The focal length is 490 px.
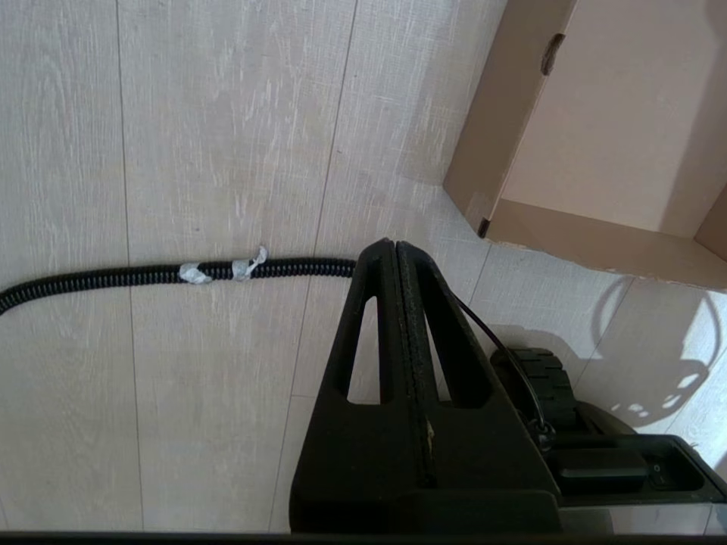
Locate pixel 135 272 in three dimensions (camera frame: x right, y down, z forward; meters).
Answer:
(-0.253, 0.000, 0.538)

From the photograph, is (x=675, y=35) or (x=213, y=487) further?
(x=213, y=487)

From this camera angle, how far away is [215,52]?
0.451 m

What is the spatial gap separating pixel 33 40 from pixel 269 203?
0.253m

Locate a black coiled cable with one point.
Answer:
(170, 274)

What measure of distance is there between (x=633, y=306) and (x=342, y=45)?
48.8 centimetres

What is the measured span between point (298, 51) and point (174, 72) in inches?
4.62

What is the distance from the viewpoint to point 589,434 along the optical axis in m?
0.516

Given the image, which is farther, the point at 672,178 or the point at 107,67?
the point at 672,178

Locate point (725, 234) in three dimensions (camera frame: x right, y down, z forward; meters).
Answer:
(0.408, -0.043, 0.563)

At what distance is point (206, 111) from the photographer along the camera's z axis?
0.476 meters

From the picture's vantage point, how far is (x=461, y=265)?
590mm

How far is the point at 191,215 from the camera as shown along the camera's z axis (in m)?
0.526

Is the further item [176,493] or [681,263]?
[176,493]

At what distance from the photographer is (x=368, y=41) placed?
0.461 meters

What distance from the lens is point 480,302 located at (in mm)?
620

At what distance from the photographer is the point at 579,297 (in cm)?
63.2

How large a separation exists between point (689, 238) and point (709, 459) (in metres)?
0.444
